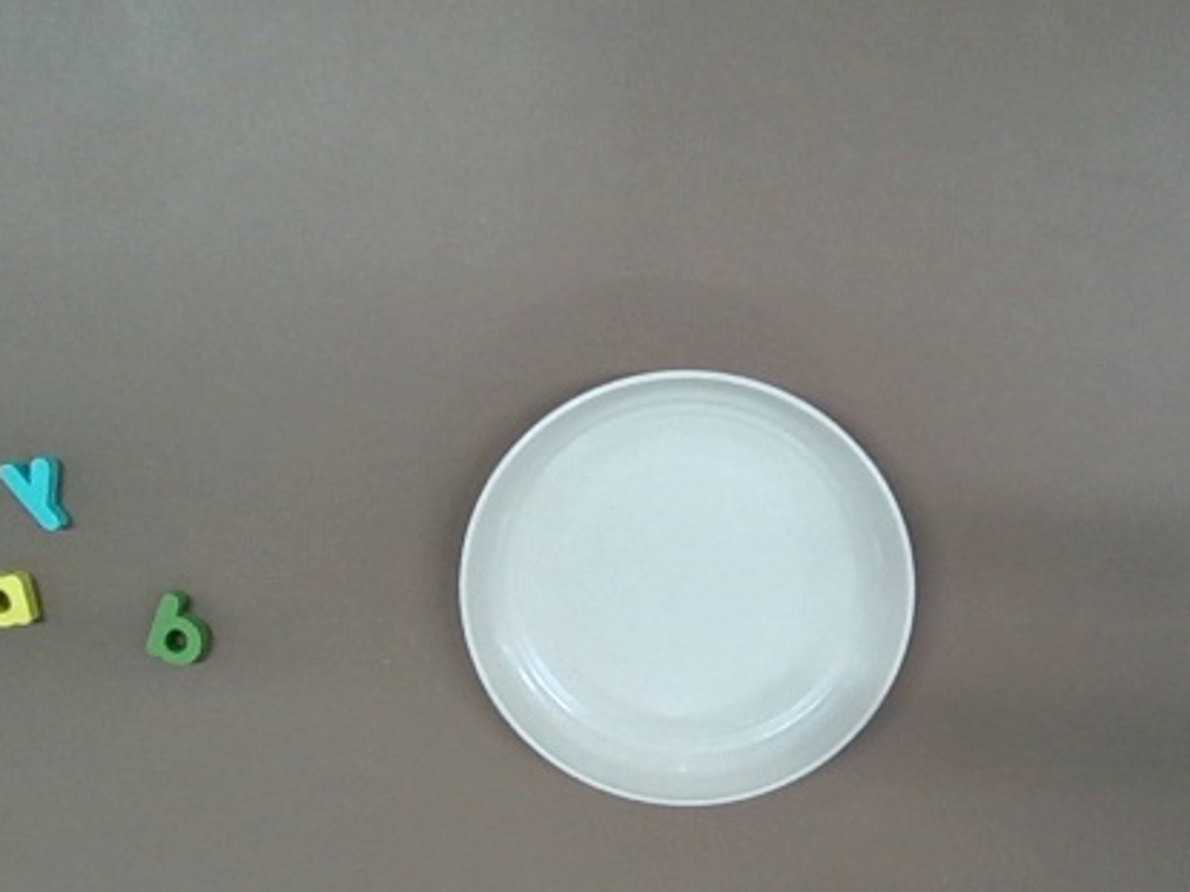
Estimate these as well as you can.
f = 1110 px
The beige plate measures twenty centimetres across.
